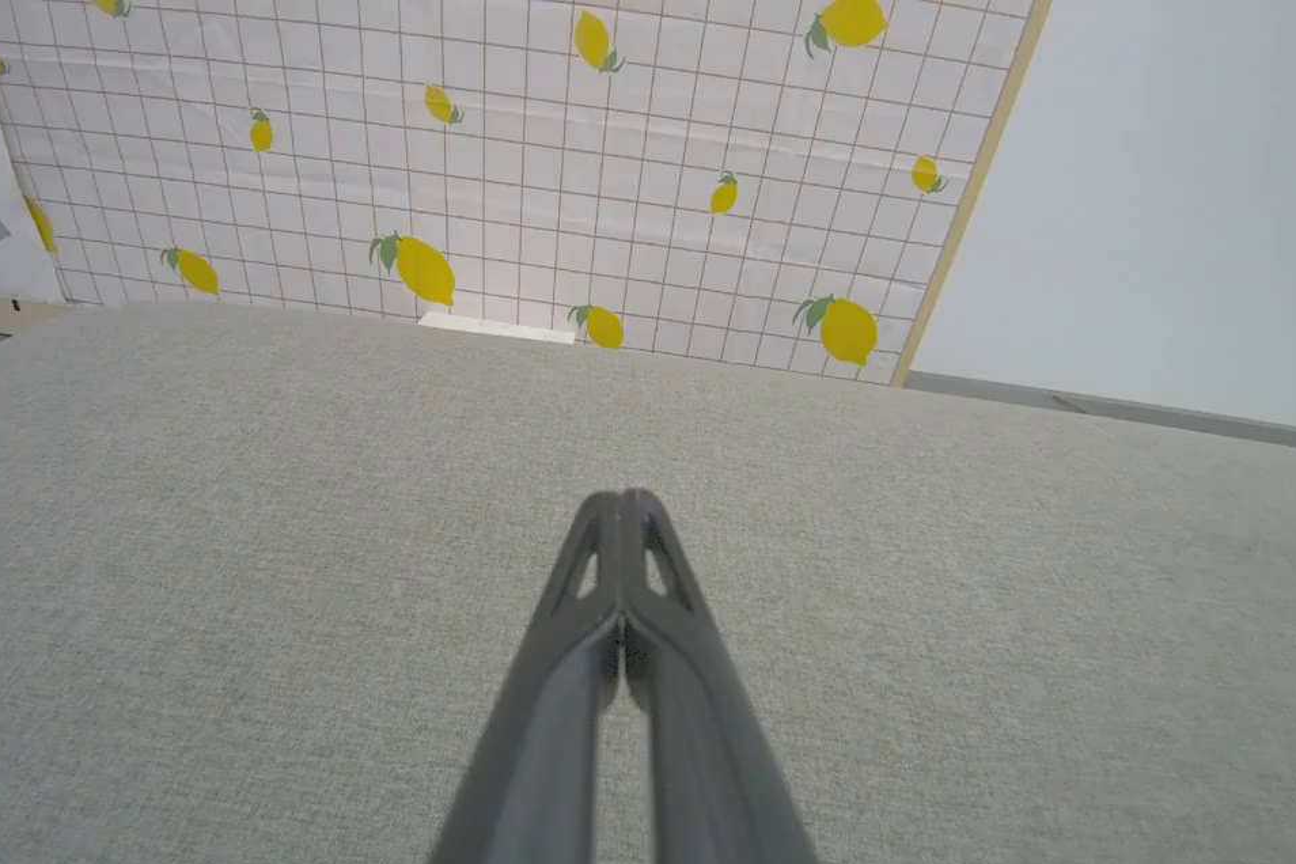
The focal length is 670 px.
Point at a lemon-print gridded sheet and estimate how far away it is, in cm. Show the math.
Location: (696, 181)
Edges: (26, 191), (965, 191)
Span in the image = 965 - 26 = 939 px
Physical span ≈ 128.6 cm
Distance from the camera = focal length * physical span / span in the image = 670 * 128.6 / 939 = 91.8 cm
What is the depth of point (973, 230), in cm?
100.3
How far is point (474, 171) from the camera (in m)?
0.861
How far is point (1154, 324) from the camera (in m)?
1.065
